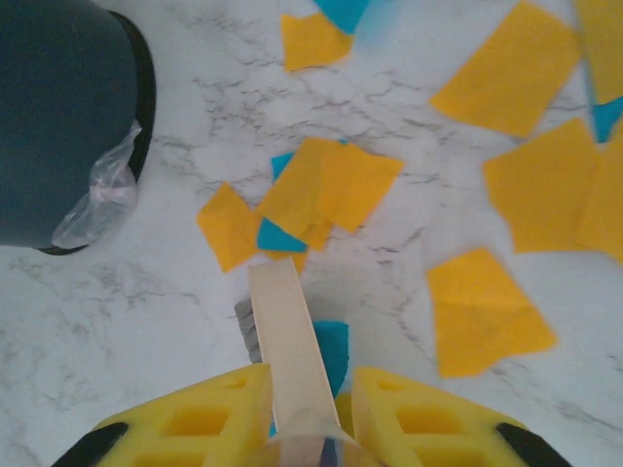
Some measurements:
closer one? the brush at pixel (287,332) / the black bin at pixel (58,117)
The brush is closer to the camera.
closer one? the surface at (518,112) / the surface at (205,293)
The surface at (518,112) is closer to the camera.
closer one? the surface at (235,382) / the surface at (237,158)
The surface at (235,382) is closer to the camera.
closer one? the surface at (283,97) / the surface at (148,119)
The surface at (283,97) is closer to the camera.
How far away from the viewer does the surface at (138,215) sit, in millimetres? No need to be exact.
305 millimeters, roughly.
